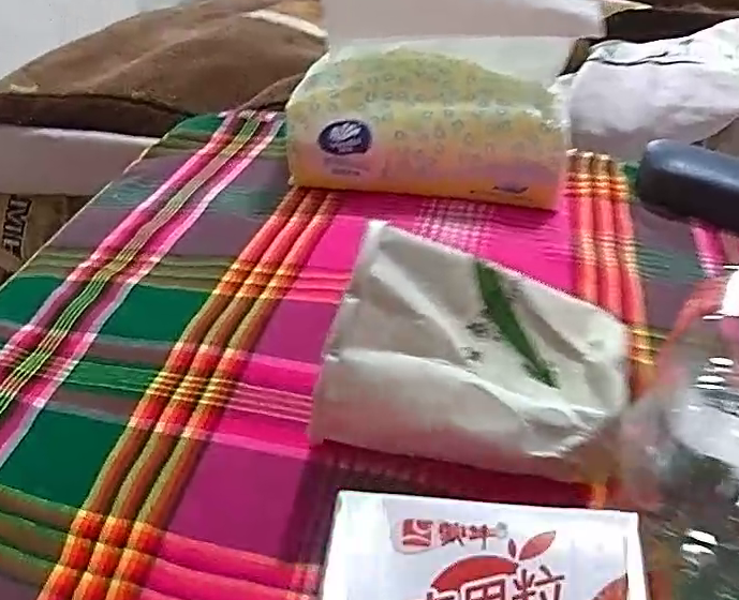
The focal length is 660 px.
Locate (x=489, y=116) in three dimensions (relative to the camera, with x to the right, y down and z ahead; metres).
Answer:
(0.052, -0.087, 0.298)

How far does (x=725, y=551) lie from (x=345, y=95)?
257 mm

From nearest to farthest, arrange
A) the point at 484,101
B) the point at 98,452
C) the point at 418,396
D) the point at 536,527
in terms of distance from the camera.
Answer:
the point at 536,527
the point at 418,396
the point at 98,452
the point at 484,101

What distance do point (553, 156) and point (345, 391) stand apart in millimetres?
190

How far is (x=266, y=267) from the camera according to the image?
275mm

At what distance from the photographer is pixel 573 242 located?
0.29m

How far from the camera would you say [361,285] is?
6.23 inches

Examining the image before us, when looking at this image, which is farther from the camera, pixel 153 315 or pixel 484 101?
pixel 484 101

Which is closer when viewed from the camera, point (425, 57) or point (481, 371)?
point (481, 371)

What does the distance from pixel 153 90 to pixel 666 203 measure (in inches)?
16.13

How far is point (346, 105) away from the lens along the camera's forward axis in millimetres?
308

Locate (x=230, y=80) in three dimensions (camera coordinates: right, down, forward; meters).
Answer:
(-0.120, -0.189, 0.534)

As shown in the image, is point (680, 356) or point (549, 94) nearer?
point (680, 356)

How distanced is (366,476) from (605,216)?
20.2cm

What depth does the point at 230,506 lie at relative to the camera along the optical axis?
17.5 cm

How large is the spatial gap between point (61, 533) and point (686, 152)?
1.140 feet

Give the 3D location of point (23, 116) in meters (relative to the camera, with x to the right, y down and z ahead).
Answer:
(-0.315, -0.185, 0.532)

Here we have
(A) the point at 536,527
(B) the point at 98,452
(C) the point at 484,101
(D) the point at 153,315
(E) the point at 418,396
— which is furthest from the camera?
(C) the point at 484,101

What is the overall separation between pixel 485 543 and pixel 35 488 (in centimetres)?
15.0

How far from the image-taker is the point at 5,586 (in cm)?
15.1

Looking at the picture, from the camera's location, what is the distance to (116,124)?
0.51 metres

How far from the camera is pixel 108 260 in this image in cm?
28.5

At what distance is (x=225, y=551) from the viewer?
6.42 inches
